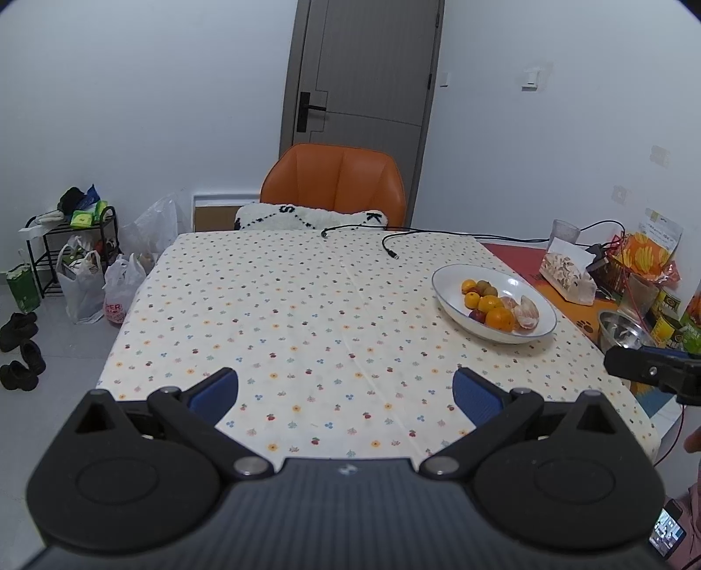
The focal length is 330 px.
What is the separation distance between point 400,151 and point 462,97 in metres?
0.550

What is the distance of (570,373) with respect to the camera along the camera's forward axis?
367 mm

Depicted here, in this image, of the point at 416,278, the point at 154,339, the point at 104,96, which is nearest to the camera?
the point at 154,339

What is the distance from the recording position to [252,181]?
5.728ft

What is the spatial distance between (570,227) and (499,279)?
32.7cm

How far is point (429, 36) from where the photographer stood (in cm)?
150.9

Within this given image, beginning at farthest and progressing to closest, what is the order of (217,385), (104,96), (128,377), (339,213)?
(104,96) → (339,213) → (128,377) → (217,385)

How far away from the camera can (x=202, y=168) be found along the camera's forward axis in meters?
1.619

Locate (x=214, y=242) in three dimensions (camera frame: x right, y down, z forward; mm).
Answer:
(-261, -99, 598)

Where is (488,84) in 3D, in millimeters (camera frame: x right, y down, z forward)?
(688, -1011, 1238)

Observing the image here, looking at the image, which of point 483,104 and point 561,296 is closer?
point 561,296

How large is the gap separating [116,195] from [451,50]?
7.078 feet

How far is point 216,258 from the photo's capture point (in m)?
0.541

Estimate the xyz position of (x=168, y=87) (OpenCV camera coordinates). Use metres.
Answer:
(-0.973, -1.116, 1.317)

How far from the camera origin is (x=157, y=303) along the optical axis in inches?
15.72

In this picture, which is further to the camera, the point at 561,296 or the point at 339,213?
the point at 339,213

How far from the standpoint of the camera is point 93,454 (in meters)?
0.049

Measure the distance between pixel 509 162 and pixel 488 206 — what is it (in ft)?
0.798

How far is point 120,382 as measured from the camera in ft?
0.882

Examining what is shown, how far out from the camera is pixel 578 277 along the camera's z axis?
1.797 ft

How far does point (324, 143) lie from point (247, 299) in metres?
1.563

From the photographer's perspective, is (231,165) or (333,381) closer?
(333,381)

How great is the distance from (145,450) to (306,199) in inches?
42.64
